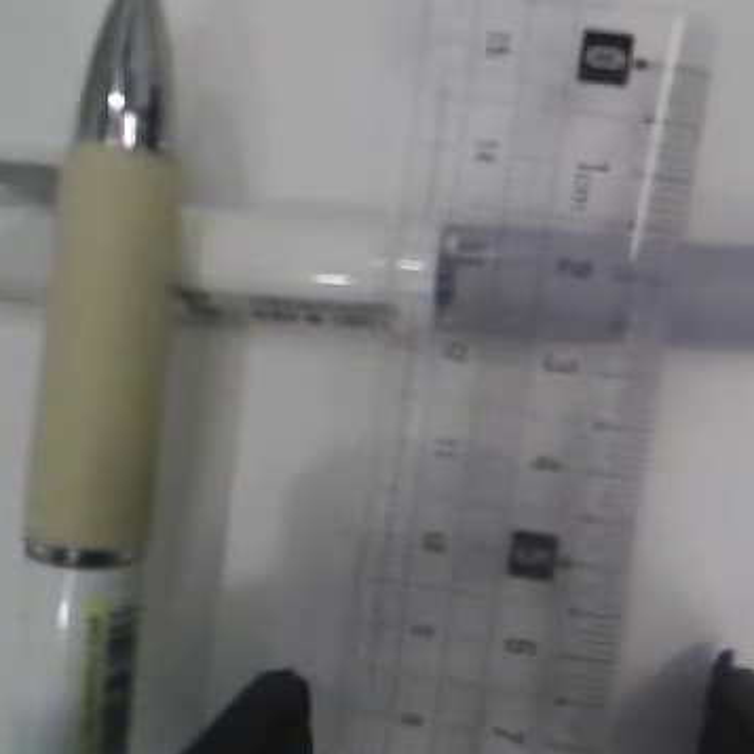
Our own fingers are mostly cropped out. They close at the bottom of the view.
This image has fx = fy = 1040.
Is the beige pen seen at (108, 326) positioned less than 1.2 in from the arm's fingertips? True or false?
false
